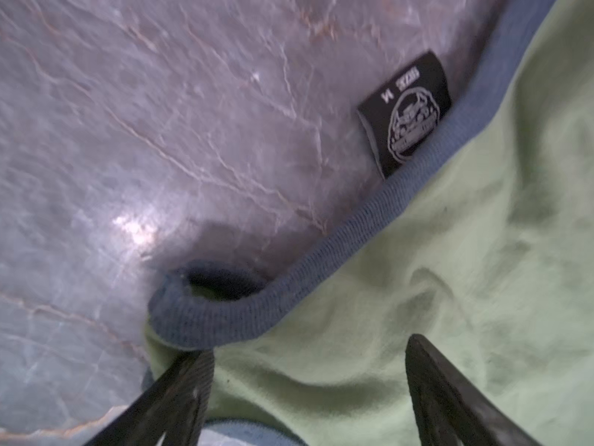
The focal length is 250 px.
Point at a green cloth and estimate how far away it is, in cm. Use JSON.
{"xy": [517, 265], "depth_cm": 12.3}
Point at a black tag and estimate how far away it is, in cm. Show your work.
Pixel: (401, 113)
Edge pixels: (371, 143), (446, 79)
Size in the image = √((446 - 371)² + (143 - 79)²) = 99 px
Actual size ≈ 3.8 cm
Depth = focal length × actual size / size in the image = 250 × 3.8 / 99 = 9.6 cm
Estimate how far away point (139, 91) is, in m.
0.07
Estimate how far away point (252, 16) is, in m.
0.08
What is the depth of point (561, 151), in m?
0.11
